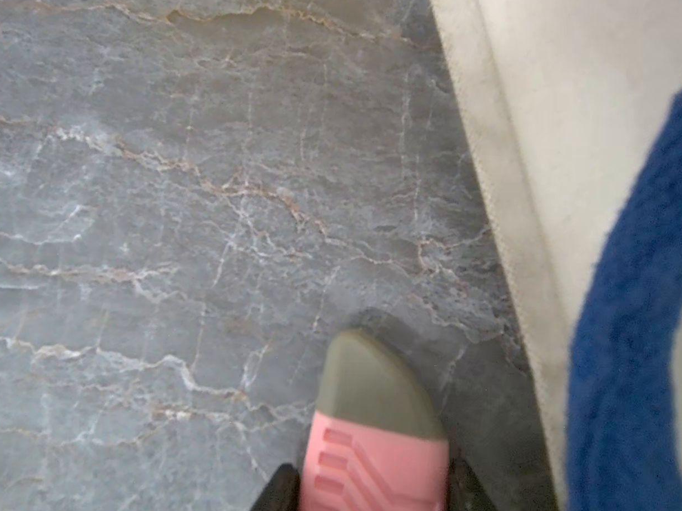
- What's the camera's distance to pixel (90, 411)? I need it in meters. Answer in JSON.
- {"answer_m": 0.105}
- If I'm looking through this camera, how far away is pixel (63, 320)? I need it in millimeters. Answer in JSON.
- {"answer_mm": 112}
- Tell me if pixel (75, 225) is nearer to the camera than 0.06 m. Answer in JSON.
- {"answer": false}
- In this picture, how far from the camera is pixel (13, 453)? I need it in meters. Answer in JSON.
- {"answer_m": 0.104}
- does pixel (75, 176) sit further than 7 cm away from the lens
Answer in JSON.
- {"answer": true}
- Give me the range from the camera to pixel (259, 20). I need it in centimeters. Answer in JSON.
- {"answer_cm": 13.4}
